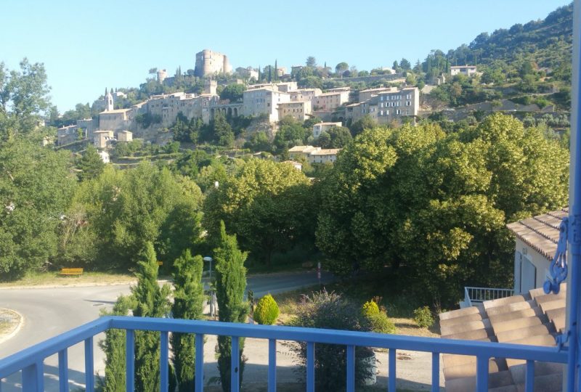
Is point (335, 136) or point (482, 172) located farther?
point (335, 136)

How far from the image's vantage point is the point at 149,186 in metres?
23.9

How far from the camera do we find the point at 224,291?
10.9 m

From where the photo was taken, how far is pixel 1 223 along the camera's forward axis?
21219 mm

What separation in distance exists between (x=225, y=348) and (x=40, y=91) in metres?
22.7

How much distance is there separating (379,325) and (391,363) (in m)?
11.2

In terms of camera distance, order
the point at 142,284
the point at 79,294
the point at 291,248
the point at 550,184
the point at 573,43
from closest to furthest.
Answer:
the point at 573,43 → the point at 142,284 → the point at 550,184 → the point at 79,294 → the point at 291,248

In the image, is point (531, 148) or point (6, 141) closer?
point (531, 148)

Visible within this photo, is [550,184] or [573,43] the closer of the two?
[573,43]

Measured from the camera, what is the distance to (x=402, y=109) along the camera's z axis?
73.2 meters

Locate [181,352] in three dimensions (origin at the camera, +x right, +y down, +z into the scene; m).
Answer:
(-1.97, 2.84, 9.29)

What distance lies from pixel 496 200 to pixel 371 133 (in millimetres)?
5349

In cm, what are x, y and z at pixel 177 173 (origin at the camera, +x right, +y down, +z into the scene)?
(-1082, -219, 4903)

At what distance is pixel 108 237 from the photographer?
927 inches

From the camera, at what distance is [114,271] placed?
23.7 meters

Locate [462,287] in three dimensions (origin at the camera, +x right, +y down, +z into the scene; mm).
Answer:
(5265, 2782, 15617)

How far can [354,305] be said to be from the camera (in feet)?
32.9

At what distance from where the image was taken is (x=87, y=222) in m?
24.4

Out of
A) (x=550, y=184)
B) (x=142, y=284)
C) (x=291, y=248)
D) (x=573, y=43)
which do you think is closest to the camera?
(x=573, y=43)

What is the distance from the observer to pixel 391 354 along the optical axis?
208 cm

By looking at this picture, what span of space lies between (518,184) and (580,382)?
1447 cm

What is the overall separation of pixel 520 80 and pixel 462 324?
236 feet

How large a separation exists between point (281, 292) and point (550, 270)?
670 inches
